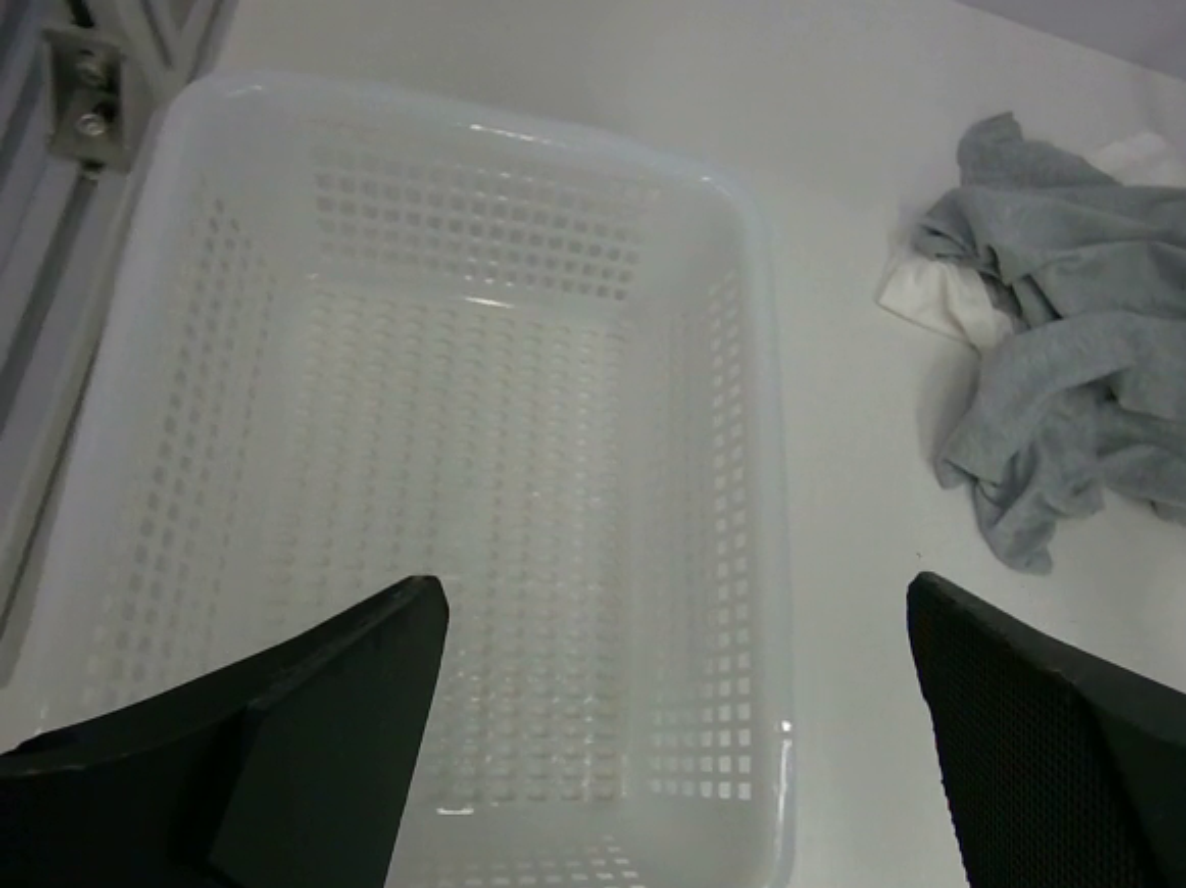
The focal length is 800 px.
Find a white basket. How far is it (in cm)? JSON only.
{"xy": [429, 335], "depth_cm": 43.0}
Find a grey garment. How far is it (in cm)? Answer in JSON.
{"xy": [1150, 388], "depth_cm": 52.5}
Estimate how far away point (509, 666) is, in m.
0.391
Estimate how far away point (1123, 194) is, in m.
0.566
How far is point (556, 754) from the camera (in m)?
0.385
